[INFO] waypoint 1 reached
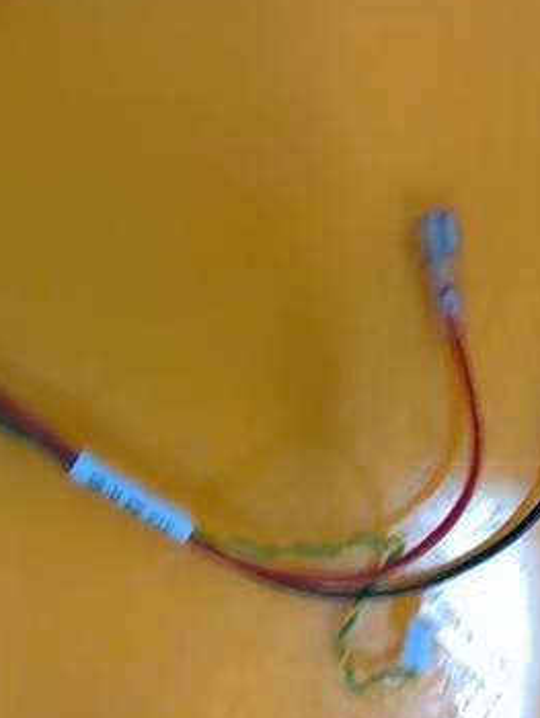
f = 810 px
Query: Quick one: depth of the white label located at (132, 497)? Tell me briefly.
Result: 145 mm, roughly.
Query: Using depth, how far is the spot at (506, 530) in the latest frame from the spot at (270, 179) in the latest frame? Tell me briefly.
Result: Just about 77 mm.
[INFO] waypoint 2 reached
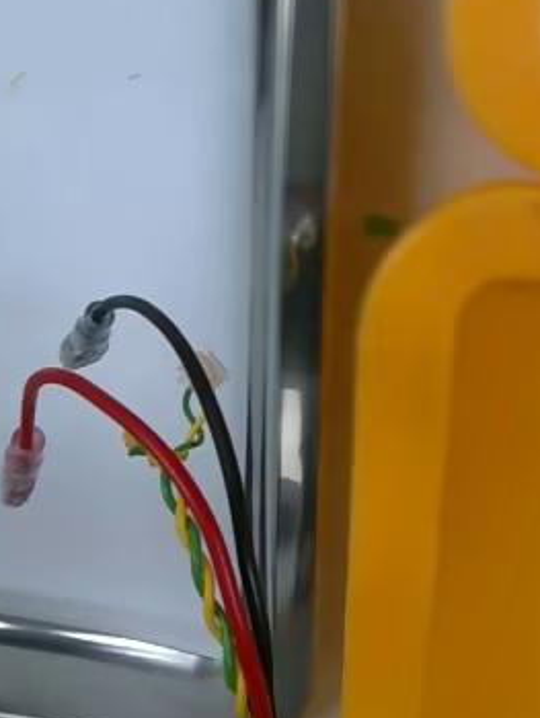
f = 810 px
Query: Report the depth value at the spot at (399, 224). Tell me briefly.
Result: 200 mm from the camera.
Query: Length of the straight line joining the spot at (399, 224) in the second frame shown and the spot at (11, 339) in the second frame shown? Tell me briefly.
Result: approx 110 mm
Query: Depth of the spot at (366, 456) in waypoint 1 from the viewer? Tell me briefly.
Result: It's 146 mm away.
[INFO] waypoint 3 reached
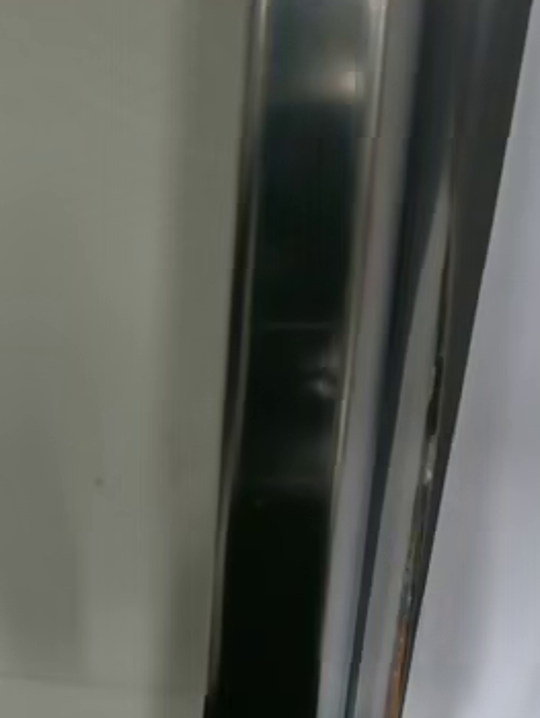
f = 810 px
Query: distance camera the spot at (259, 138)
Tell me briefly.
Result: It's about 67 mm away.
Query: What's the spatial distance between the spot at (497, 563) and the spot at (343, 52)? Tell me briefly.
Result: Looks like 71 mm.
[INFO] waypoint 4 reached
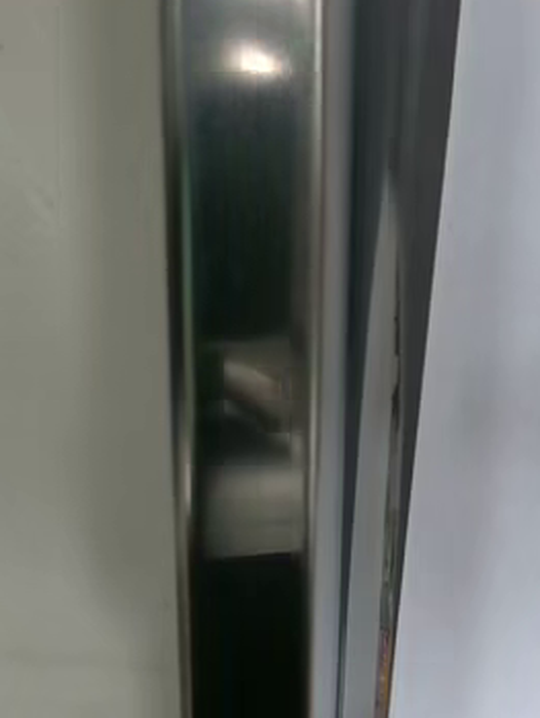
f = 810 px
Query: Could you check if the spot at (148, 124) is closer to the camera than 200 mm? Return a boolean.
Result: true
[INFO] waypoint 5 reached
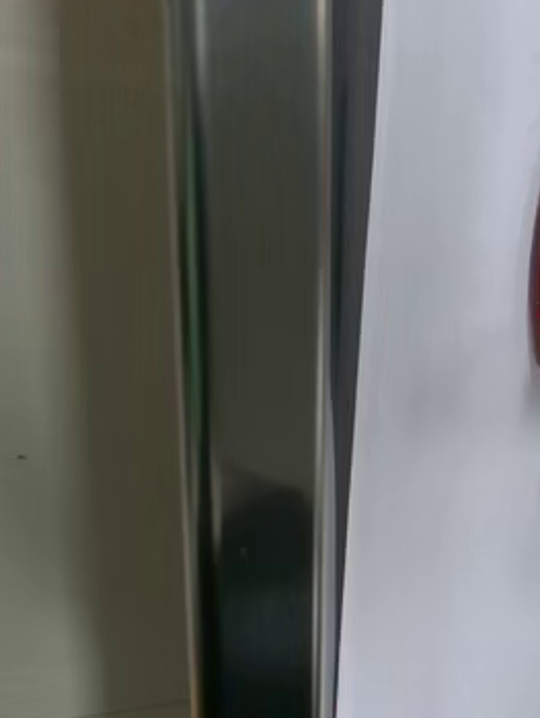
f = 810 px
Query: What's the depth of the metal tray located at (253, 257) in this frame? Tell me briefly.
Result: 67 mm, roughly.
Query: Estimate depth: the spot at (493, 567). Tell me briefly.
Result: Around 149 mm.
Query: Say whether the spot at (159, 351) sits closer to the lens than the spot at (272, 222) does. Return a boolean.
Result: false
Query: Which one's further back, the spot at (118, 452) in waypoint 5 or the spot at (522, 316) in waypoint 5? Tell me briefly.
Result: The spot at (522, 316) in waypoint 5, I'd say.
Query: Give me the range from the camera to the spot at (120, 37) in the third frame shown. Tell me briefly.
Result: Its depth is about 96 mm.
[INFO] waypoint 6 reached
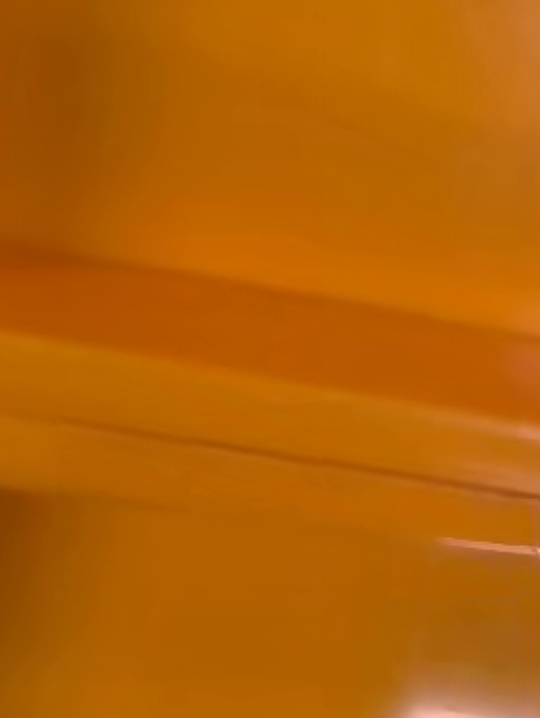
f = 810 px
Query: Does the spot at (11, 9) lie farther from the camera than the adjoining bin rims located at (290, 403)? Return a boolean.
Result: true
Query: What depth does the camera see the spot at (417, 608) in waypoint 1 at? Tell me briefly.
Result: About 152 mm.
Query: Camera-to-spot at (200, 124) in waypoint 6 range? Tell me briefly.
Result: Roughly 201 mm from the viewpoint.
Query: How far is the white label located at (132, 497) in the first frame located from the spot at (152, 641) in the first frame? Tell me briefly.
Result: Looks like 29 mm.
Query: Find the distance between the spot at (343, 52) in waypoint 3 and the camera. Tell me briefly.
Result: Looks like 65 mm.
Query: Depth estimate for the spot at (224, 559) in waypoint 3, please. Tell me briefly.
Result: Estimated at 76 mm.
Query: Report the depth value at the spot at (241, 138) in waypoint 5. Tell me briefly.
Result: Around 65 mm.
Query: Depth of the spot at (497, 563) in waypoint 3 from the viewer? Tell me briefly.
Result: It's 108 mm away.
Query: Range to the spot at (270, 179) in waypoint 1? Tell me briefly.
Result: Roughly 136 mm from the viewpoint.
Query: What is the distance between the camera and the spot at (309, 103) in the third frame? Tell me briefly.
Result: I'd say 66 mm.
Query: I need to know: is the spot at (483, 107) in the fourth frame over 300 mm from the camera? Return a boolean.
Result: false
